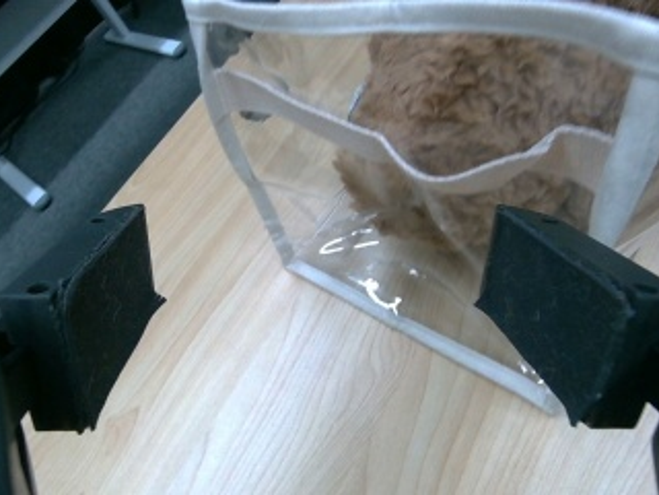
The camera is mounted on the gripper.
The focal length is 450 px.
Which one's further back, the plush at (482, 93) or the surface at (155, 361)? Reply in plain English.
The surface at (155, 361), I'd say.
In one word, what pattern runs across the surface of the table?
Woodgrain
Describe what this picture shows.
A gripper with two black jaws is positioned over a light wooden table, facing a clear plastic bag with white edging and a fluffy brown item seen in or behind it.
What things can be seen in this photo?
Clear bag, brown furry item, wooden table, black gripper jaws, metal legs on the floor
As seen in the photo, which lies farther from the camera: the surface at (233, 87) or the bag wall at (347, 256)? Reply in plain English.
The bag wall at (347, 256) is the more distant one.
